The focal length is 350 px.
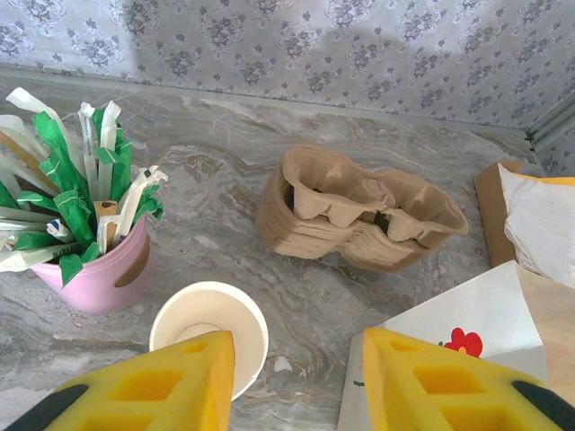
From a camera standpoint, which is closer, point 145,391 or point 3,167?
point 145,391

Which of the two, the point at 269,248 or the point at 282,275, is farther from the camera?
the point at 282,275

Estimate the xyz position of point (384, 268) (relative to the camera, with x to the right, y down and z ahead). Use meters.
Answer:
(0.118, 0.066, 0.449)

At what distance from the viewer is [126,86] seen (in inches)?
21.47

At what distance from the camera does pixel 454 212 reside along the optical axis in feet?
1.31

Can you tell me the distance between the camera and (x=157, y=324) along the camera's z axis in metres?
0.26

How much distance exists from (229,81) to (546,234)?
1.916ft

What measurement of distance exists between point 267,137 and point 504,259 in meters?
0.42

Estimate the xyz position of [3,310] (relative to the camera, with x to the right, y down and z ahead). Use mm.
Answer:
(-305, 100, 368)

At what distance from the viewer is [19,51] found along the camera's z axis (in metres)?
0.50

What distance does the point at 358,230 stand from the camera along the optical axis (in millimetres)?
402

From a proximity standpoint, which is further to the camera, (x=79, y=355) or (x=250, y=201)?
(x=250, y=201)

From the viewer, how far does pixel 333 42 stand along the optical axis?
54.8 cm

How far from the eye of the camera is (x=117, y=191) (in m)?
0.29

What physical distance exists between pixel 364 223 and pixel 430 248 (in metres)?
0.09

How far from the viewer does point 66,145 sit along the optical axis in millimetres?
265

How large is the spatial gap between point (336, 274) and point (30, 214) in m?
0.36
